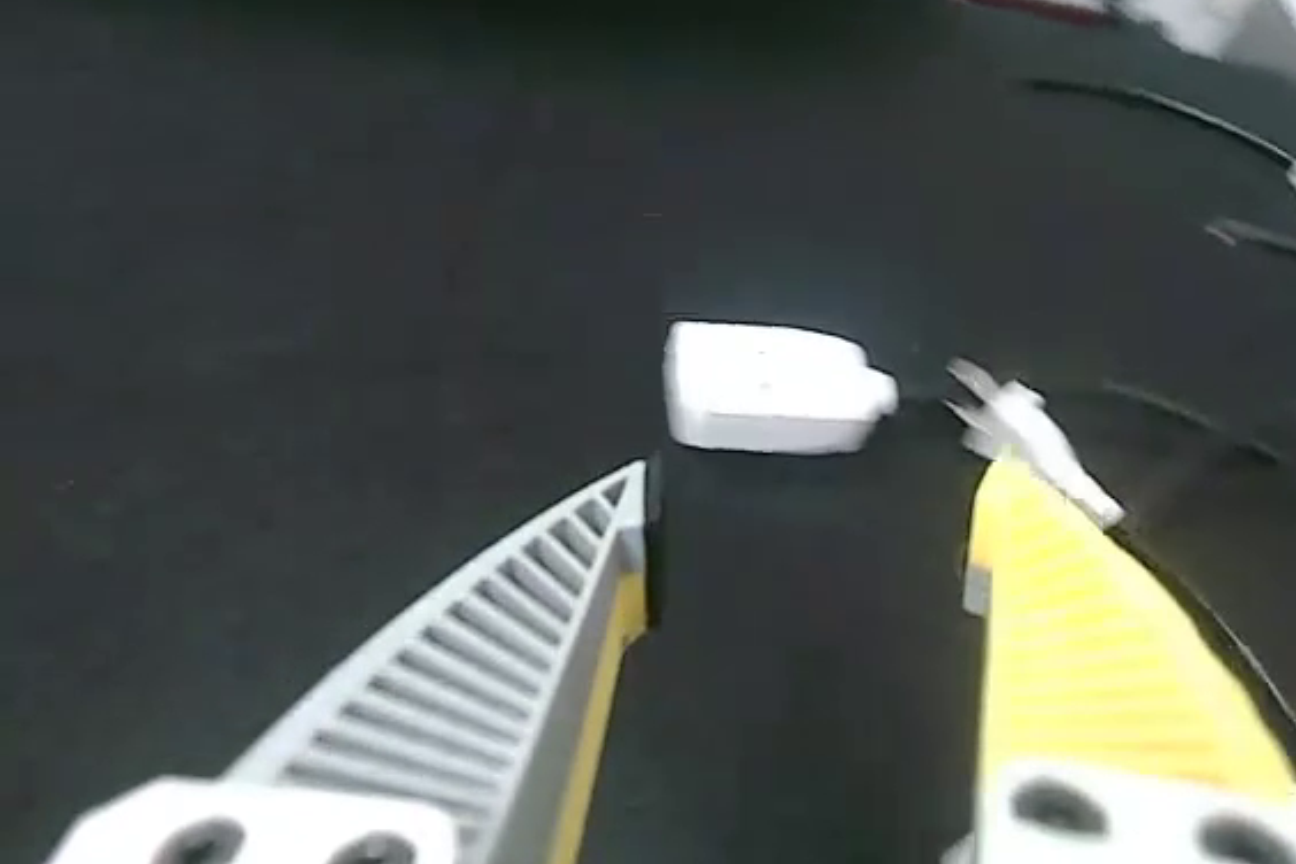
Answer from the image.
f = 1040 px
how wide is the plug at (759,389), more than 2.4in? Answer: No
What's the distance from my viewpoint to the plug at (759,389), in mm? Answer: 268
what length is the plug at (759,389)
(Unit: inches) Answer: 2.5
